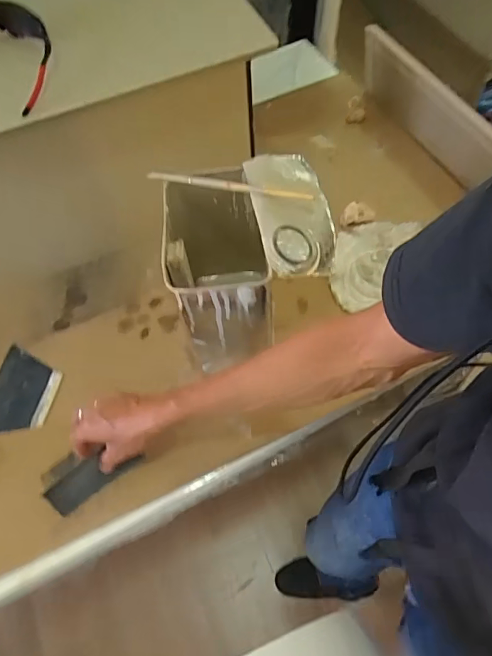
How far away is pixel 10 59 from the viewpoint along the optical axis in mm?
611

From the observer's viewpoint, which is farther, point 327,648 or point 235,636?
point 235,636

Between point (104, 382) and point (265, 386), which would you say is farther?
point (104, 382)

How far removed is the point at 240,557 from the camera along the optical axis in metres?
1.29

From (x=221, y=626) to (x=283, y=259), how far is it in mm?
1120

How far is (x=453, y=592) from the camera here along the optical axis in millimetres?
433

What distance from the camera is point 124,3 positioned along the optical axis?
70.3 centimetres

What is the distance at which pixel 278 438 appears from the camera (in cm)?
63.3

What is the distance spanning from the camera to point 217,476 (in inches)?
24.32

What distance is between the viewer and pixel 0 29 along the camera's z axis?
57.0 centimetres

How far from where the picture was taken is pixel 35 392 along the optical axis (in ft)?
2.22

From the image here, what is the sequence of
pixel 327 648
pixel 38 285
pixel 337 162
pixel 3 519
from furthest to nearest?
pixel 337 162, pixel 38 285, pixel 3 519, pixel 327 648

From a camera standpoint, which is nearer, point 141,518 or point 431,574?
point 431,574

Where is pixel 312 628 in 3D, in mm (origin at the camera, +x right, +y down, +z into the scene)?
(49, 221, 346)

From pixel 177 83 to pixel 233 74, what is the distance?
7.0 cm

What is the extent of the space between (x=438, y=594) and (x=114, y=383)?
490 mm

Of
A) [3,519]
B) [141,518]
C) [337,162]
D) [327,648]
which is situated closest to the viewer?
[327,648]

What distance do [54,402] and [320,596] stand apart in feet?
3.00

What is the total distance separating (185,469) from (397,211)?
599 mm

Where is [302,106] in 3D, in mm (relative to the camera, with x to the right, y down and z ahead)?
(115, -448, 952)

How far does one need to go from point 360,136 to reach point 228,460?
0.63 metres

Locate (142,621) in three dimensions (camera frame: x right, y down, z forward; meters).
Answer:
(-0.255, 0.725, 1.162)

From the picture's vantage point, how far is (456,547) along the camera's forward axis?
1.350 feet
